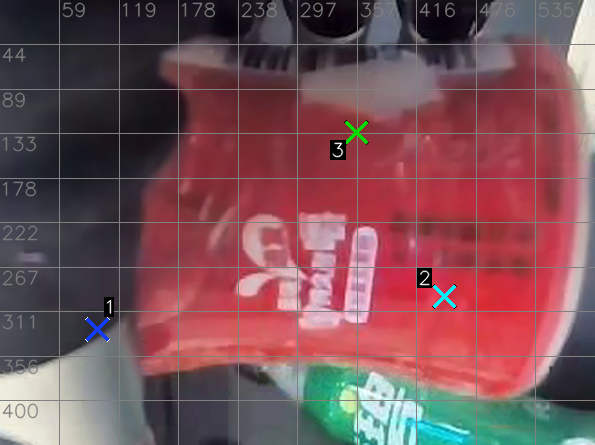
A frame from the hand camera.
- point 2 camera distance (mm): 88
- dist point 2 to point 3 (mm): 29
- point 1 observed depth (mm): 60
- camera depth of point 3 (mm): 85
